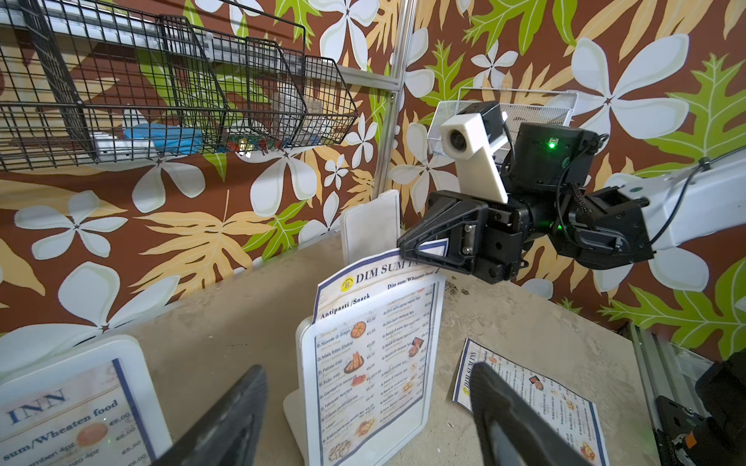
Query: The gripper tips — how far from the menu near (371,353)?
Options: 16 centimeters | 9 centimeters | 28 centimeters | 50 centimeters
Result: 16 centimeters
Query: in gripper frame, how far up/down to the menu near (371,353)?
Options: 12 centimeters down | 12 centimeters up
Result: 12 centimeters down
